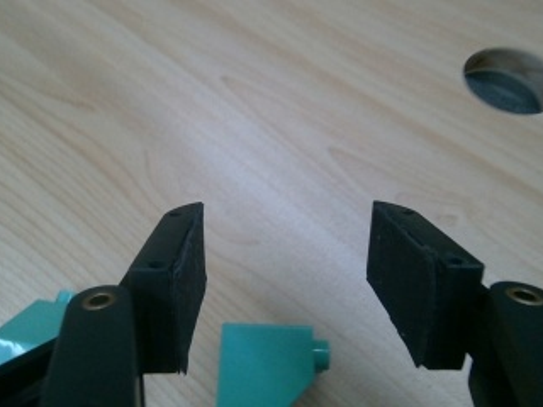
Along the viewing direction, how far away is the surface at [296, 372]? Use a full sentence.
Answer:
The distance between the lens and the surface at [296, 372] is 10.9 centimeters.
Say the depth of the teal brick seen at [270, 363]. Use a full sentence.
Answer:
Relative to the camera, the teal brick seen at [270, 363] sits at a depth of 10.9 centimeters.
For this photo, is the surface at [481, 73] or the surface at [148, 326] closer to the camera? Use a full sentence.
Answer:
Of the surface at [481, 73] and the surface at [148, 326], the one in front from the camera's view is the surface at [148, 326].
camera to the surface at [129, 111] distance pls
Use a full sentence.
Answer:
From where the picture was taken, the surface at [129, 111] is about 19.8 centimeters away.
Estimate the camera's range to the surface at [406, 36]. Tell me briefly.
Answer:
The surface at [406, 36] is at a depth of 22.1 centimeters.
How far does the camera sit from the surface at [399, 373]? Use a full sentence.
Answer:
Along the camera's viewing axis, the surface at [399, 373] is 13.8 centimeters out.
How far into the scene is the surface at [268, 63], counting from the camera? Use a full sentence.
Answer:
From where the picture was taken, the surface at [268, 63] is about 21.3 centimeters away.
